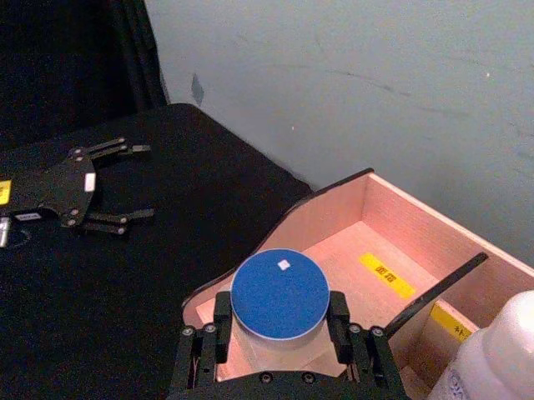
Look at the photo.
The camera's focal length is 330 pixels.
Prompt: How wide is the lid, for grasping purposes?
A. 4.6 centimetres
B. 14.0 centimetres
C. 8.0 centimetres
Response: A. 4.6 centimetres

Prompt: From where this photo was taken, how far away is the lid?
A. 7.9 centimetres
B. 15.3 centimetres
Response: B. 15.3 centimetres

